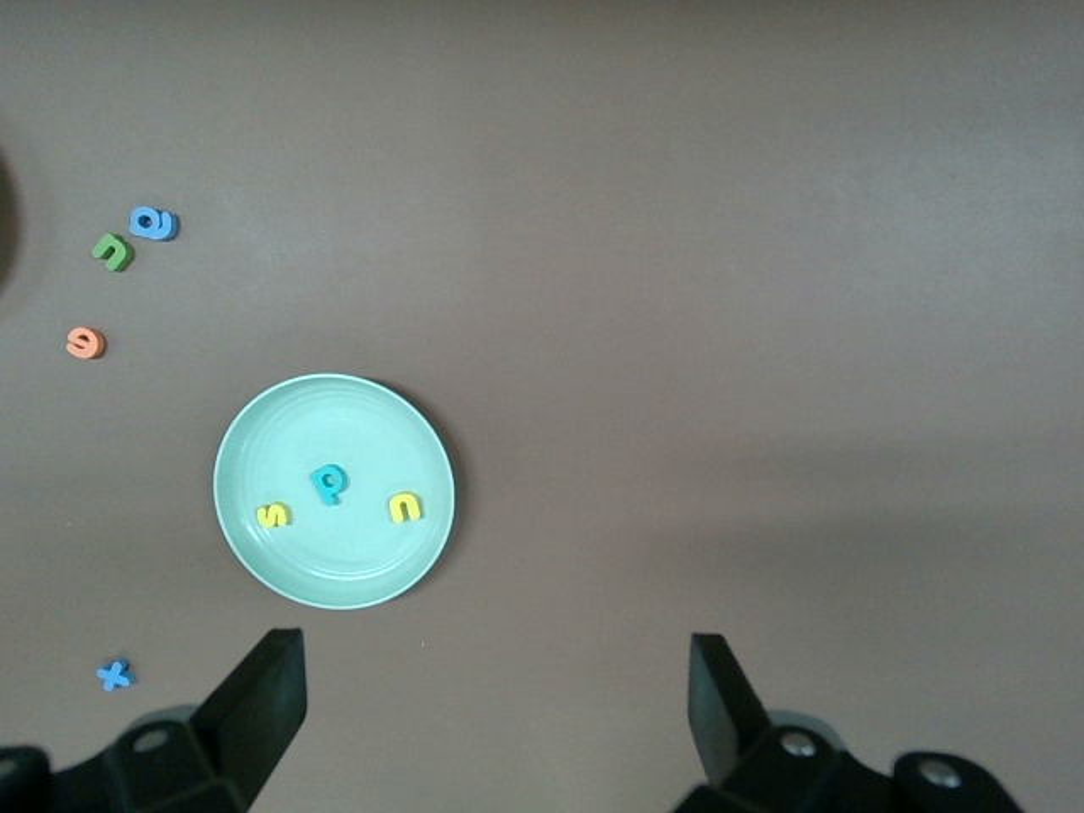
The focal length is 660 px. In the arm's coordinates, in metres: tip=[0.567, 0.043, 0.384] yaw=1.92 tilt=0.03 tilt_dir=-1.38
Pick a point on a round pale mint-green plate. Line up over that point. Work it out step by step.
Round pale mint-green plate: pixel (344, 554)
Spot straight below the gripper: (543, 429)
Gap right in the image ~ -0.173 m
Gap up in the image ~ -0.107 m
Image right, in the arm's axes = (cos(yaw), sin(yaw)) = (cos(1.92), sin(1.92)) = (-0.342, 0.940)
Image up, in the arm's axes = (-sin(yaw), cos(yaw)) = (-0.940, -0.342)
Move = gap right * image right + gap up * image up = -0.173 * (-0.342, 0.940) + (-0.107) * (-0.940, -0.342) = (0.160, -0.126) m
New position = tip + move = (0.567, 0.043) + (0.160, -0.126) = (0.727, -0.083) m
Length of the move = sqrt(0.160**2 + (-0.126)**2) = 0.204 m
Already lined up (within 0.02 m)? 0.204 >= 0.02, so no
